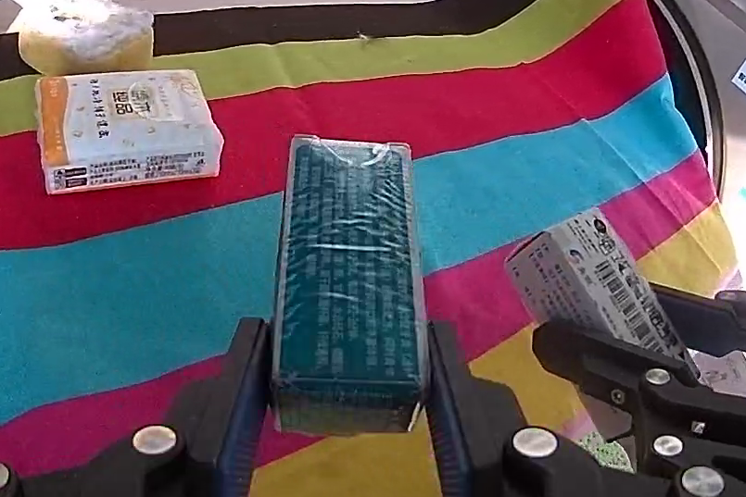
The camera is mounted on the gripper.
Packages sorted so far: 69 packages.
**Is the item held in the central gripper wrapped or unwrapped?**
It is wrapped in clear plastic film.

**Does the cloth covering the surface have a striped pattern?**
Yes, the cloth has a striped pattern.

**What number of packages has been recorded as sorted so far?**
69 packages

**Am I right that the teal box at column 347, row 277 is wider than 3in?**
no

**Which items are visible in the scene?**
A teal box, a white box with a barcode, a white and orange packet, a yellow and white object, a multicoloured cloth and black grippers.

